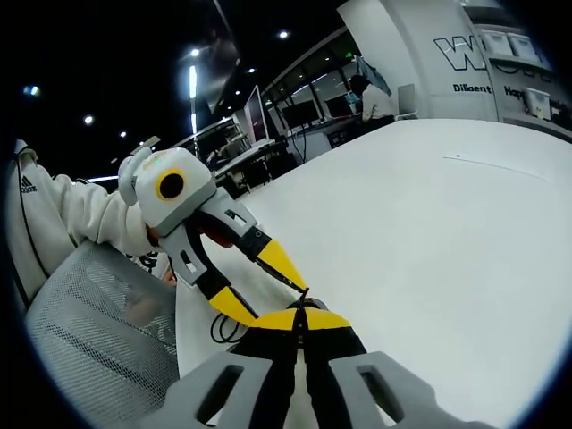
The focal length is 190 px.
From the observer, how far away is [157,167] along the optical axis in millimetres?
120

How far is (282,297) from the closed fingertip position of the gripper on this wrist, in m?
0.07

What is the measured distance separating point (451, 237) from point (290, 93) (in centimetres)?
418.4

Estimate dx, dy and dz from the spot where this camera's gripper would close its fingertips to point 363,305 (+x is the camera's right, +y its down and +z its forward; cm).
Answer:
(5.5, 1.1, 1.6)

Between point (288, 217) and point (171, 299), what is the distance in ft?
0.88

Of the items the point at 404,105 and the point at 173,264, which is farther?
the point at 404,105

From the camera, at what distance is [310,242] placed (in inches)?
9.87

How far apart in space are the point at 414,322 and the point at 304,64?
13.463 ft

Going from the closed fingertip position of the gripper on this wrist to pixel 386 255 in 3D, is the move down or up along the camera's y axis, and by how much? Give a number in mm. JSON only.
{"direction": "up", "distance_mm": 25}

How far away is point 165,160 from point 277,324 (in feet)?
0.47

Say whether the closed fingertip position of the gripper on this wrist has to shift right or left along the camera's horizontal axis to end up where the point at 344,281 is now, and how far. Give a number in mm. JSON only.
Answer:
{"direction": "right", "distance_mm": 46}

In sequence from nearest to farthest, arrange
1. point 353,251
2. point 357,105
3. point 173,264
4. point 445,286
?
point 445,286 → point 173,264 → point 353,251 → point 357,105

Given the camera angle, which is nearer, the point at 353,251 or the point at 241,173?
the point at 353,251

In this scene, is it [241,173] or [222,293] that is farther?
[241,173]

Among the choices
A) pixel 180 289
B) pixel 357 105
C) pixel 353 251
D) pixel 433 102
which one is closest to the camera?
pixel 353 251

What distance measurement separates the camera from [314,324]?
3.22 inches

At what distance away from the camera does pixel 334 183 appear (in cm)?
39.0

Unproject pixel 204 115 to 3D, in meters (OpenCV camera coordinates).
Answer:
(-2.007, -2.342, 3.464)

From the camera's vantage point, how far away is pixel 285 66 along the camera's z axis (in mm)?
2961

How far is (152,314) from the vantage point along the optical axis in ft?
0.68

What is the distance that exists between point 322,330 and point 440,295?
0.11 metres

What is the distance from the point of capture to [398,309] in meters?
0.12

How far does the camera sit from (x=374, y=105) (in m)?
1.49

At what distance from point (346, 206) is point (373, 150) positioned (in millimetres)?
317

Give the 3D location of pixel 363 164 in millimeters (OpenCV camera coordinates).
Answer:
(170, -133, 425)

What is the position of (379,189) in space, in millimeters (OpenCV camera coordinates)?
(146, -50, 295)

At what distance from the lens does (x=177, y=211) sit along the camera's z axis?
149 mm
